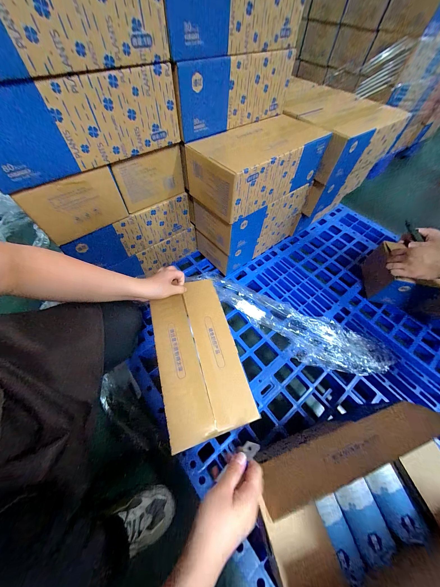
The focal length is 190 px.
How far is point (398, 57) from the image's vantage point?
0.70m

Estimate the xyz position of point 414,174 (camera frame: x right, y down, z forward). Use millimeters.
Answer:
(1531, -933, 1532)

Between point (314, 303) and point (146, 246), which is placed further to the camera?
point (314, 303)

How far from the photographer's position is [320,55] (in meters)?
0.79

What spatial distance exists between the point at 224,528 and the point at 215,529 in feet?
0.04

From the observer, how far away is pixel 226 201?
1.406 ft

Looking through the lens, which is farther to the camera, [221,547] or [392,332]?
[392,332]

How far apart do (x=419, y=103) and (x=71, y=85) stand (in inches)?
55.33

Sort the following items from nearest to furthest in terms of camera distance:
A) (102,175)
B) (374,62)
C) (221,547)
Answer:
(221,547)
(102,175)
(374,62)

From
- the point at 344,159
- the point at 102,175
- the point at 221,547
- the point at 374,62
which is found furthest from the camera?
the point at 374,62

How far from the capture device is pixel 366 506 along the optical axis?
31.3 cm

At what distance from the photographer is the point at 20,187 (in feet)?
1.02

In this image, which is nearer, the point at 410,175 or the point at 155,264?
the point at 155,264

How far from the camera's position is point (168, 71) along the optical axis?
1.118ft

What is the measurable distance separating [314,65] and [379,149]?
23.46 inches

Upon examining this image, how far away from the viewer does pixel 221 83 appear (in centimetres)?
41.2

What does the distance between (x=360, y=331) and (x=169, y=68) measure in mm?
751

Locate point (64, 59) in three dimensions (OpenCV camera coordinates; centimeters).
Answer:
(-20.5, -31.0, 25.8)

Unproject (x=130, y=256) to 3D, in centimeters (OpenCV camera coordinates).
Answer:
(-25.5, -10.5, 55.6)

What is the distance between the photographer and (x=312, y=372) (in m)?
0.58

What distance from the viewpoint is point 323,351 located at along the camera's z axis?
0.53 metres

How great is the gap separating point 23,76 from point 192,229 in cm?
42.5

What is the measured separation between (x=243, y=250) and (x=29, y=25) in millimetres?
523
